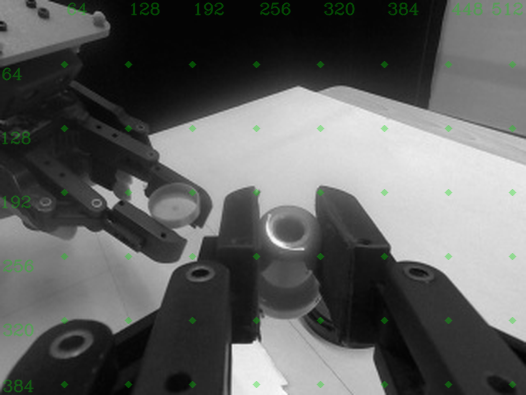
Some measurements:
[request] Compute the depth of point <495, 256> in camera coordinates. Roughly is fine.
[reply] The depth is 27 cm.
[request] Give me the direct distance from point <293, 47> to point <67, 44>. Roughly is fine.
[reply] Estimated: 85 cm.
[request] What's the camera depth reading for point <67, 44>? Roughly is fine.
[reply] That's 16 cm.
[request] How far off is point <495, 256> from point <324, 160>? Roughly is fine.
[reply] It's about 20 cm.
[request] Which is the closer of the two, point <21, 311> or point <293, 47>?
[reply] Pretty sure it's point <21, 311>.
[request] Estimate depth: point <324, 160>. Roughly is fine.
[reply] Point <324, 160> sits about 41 cm away.
